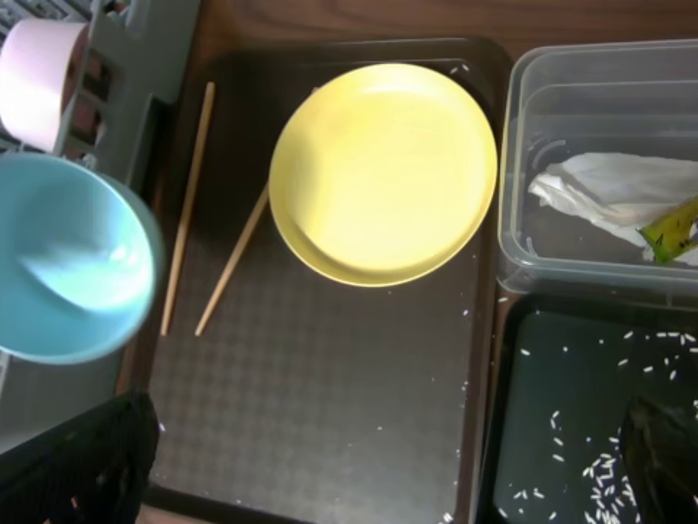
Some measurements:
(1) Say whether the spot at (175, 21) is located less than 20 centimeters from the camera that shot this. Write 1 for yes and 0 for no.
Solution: 0
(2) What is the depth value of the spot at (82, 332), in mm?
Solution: ~304 millimeters
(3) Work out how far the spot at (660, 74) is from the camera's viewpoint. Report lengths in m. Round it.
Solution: ~0.27 meters
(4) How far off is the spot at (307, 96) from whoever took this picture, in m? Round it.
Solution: ~0.43 meters
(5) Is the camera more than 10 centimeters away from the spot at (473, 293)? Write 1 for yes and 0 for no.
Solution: 1
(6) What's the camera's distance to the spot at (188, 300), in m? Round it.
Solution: ~0.43 meters
